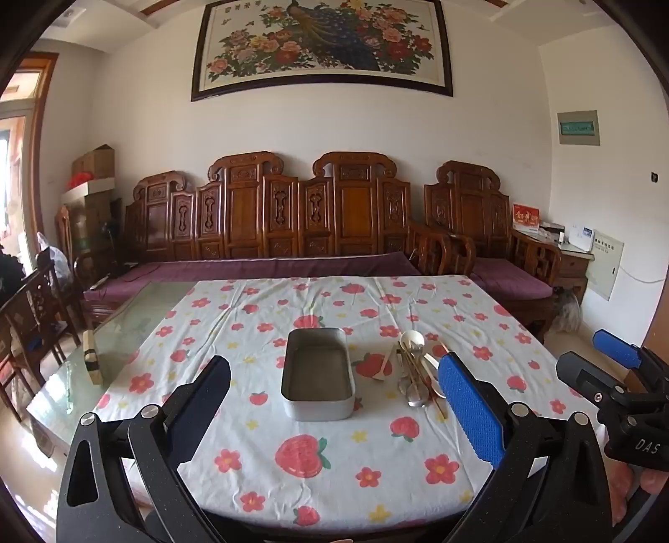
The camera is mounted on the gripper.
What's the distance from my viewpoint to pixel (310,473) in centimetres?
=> 29.4 cm.
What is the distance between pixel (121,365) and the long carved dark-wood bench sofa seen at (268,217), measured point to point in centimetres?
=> 123.8 cm
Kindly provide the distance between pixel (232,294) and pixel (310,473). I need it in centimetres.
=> Estimated: 66.1 cm.
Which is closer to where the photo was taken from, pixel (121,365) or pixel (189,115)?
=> Pixel (121,365), it seems.
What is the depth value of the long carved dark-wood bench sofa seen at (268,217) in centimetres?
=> Estimated at 152.2 cm.
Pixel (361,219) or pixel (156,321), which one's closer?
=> Pixel (156,321), I think.
